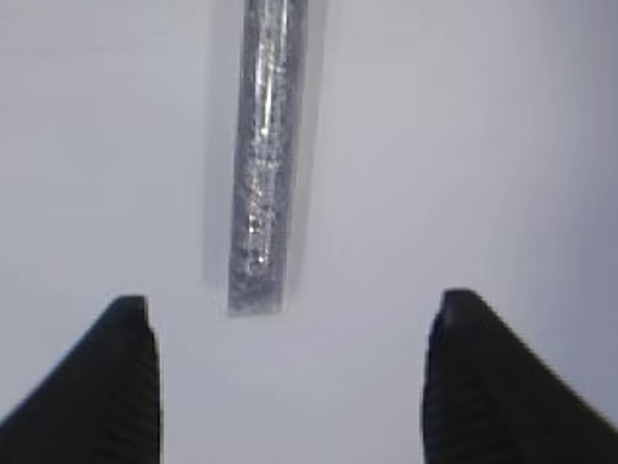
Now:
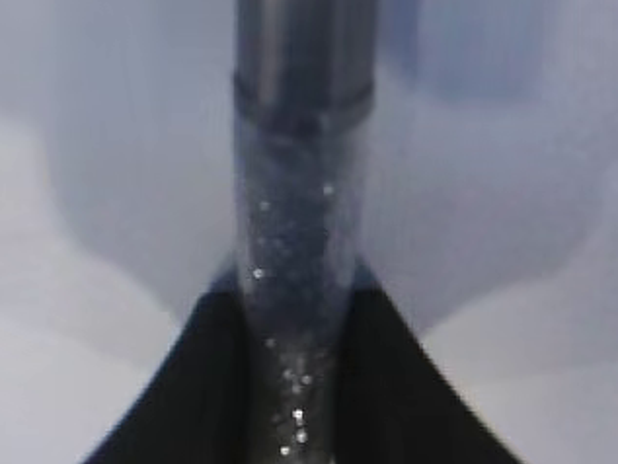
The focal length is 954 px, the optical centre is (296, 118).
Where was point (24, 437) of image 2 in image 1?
[128, 176]
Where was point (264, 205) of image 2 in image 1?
out of view
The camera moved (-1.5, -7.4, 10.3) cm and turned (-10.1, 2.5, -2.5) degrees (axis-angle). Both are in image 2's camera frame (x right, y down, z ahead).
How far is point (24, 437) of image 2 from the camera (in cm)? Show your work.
Same point in image 1: (128, 176)
Lens distortion: small
Corrected for the turn = (128, 176) rotated by (10.1, -2.5, 2.5) degrees = (85, -1)
Parallax in y = -1 - 437 = -438 px
Pixels from centre = -1 - 118 = -119 px
Depth = (focal length * move down - pixels from centre * move ahead) / parallax = (954 * (-7.4) - (-119) * 10.3) / (-438) = (-7059.6 - (-1225.7)) / (-438) = -5833.9 / (-438) = 13.3 cm
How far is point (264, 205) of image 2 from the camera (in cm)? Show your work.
Same point in image 1: out of view, so can't triangulate
Depth ≈ 10.0 cm
